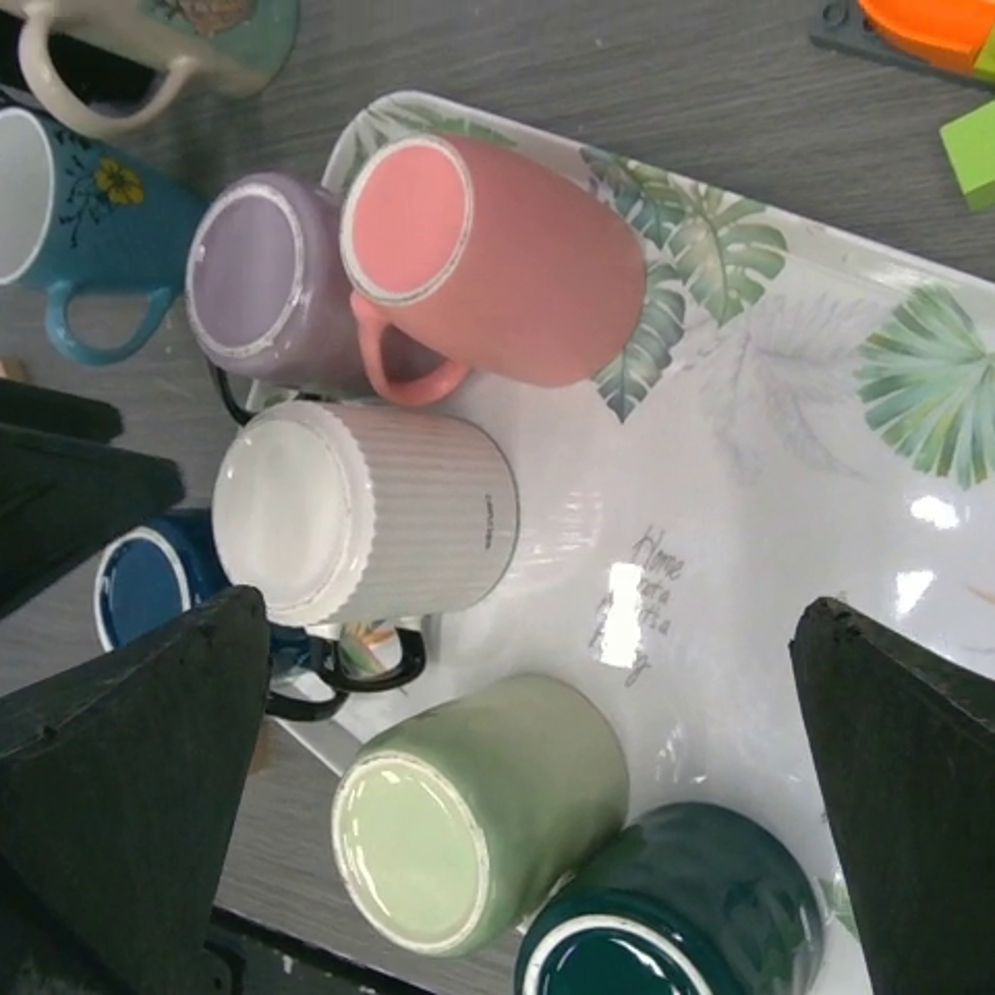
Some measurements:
Input: Explaining to a person looking back at the camera: is the handle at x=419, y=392 on their left or right relative to the blue mug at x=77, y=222?
Output: left
Input: Going by the picture, should the blue mug be shifted left or right to make it less off-centre?
Output: right
Input: Would the blue mug have a smaller row number than the handle in an image array where row 0 is the top?
Output: yes
